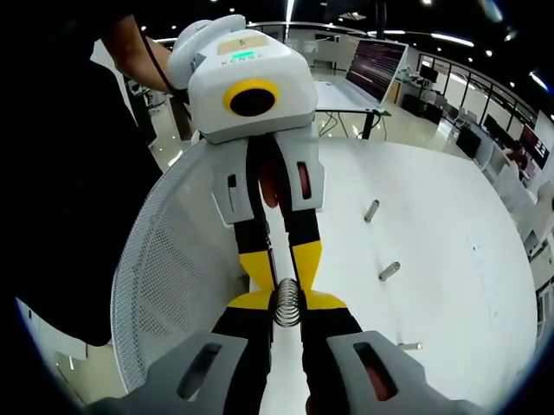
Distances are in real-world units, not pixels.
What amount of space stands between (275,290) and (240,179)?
82 mm

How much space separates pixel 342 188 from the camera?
1.392ft

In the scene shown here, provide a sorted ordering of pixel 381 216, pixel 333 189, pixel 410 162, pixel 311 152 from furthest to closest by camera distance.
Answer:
pixel 410 162 → pixel 333 189 → pixel 381 216 → pixel 311 152

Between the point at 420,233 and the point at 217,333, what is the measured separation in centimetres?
43.7

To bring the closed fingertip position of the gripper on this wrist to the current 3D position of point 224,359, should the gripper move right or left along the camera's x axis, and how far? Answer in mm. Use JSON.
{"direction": "left", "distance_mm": 24}

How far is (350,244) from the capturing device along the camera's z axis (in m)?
0.33

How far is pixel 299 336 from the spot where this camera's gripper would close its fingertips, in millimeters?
162

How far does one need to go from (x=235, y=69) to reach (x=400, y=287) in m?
0.37

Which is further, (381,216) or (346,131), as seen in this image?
(346,131)

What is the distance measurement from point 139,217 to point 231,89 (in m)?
0.21

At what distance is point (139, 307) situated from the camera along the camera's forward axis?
0.451 feet

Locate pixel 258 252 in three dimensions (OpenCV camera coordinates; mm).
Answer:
(-17, 28, 122)

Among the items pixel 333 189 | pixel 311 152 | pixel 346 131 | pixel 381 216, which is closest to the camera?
pixel 311 152

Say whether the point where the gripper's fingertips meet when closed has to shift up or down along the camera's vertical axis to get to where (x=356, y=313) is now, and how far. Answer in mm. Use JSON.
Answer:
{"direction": "down", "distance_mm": 101}

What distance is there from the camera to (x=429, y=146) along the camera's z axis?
2280 mm

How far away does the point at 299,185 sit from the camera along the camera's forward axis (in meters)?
0.12

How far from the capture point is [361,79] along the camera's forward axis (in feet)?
1.64

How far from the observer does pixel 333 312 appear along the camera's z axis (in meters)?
0.08

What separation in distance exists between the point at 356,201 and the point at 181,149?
97.18 inches

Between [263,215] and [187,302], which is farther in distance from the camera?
[187,302]

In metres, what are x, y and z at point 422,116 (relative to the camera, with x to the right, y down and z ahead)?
(3.619, -2.488, 3.259)

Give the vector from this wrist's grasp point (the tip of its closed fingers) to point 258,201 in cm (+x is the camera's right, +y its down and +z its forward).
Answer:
(-2.3, -7.0, 1.0)

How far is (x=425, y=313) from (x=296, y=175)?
344 mm

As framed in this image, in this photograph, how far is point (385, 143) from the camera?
0.59 metres

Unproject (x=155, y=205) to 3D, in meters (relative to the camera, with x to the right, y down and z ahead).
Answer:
(-0.174, -0.008, 0.204)

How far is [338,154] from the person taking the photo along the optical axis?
0.52m

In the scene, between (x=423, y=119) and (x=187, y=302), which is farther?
(x=423, y=119)
